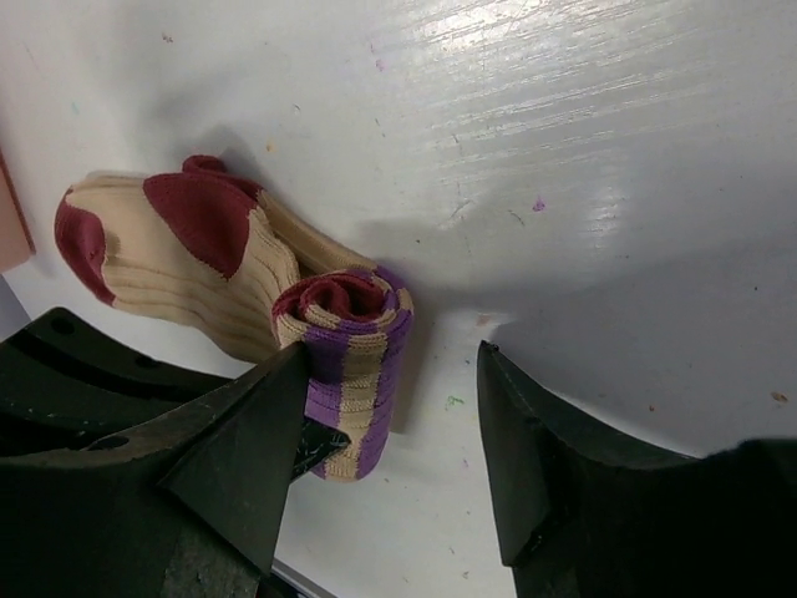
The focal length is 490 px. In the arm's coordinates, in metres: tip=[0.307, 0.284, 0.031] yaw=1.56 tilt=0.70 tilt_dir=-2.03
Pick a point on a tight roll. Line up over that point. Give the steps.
Tight roll: at (355, 361)
Spot straight below the gripper: (390, 357)
Offset right in the picture ≈ -0.006 m
Offset up in the picture ≈ 0.002 m
Picture right, in the arm's axes = (cos(yaw), sin(yaw)) = (cos(1.56), sin(1.56)) = (0.011, 1.000)
Picture up, in the arm's axes = (-sin(yaw), cos(yaw)) = (-1.000, 0.011)
Move = offset right * picture right + offset up * picture up = -0.006 * (0.011, 1.000) + 0.002 * (-1.000, 0.011) = (-0.002, -0.006) m
Target = tip + move = (0.307, 0.284) + (-0.002, -0.006) = (0.305, 0.278) m
Length of the move = sqrt((-0.002)^2 + (-0.006)^2) = 0.006 m
Lined up already (within 0.02 m)? 0.006 < 0.02, so yes
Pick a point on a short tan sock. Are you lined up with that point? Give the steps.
Short tan sock: at (163, 280)
Spot straight below the gripper: (390, 357)
Offset right in the picture ≈ -0.128 m
Offset up in the picture ≈ -0.018 m (as if seen from straight overhead; perspective puts the point's pixel above the landing spot)
Picture right, in the arm's axes = (cos(yaw), sin(yaw)) = (cos(1.56), sin(1.56)) = (0.011, 1.000)
Picture up, in the arm's axes = (-sin(yaw), cos(yaw)) = (-1.000, 0.011)
Move = offset right * picture right + offset up * picture up = -0.128 * (0.011, 1.000) + (-0.018) * (-1.000, 0.011) = (0.017, -0.128) m
Target = tip + move = (0.307, 0.284) + (0.017, -0.128) = (0.324, 0.156) m
Length of the move = sqrt(0.017^2 + (-0.128)^2) = 0.129 m
Lined up (within 0.02 m)? 0.129 >= 0.02, so no
